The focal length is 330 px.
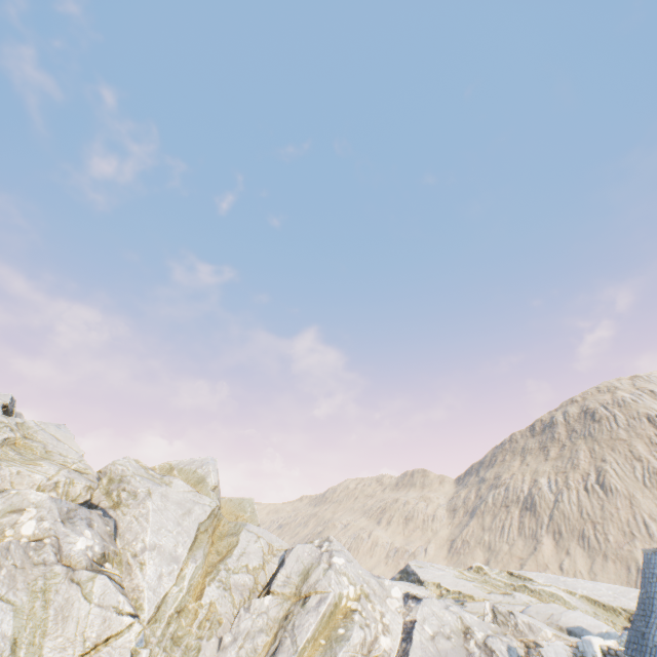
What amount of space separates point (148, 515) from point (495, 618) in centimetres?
1988

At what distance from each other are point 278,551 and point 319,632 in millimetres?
7029

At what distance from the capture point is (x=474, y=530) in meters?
70.3

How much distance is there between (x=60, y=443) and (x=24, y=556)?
914cm

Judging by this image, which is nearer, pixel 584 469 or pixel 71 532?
pixel 71 532

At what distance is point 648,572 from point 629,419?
82.1m

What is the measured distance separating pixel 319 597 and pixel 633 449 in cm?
7876

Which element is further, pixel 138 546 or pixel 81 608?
pixel 138 546

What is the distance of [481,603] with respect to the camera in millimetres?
22953

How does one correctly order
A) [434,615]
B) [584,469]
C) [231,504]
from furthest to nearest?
[584,469]
[231,504]
[434,615]

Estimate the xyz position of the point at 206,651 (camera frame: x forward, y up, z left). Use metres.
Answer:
(14.25, -14.01, 5.28)

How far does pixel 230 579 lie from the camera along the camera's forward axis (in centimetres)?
1758

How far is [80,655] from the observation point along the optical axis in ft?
39.6

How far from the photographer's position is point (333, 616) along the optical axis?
15367 mm

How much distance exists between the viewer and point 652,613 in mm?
11500

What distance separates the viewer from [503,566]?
185ft

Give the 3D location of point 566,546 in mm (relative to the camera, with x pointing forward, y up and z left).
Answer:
(54062, -35901, -39111)

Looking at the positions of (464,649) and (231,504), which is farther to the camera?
(231,504)

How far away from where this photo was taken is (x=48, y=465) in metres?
18.1

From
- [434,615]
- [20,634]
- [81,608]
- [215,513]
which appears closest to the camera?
[20,634]

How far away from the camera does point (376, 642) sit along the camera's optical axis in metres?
14.9

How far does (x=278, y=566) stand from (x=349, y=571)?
4.90 meters

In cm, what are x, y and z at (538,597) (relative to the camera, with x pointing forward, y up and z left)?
(2416, -1982, -1544)
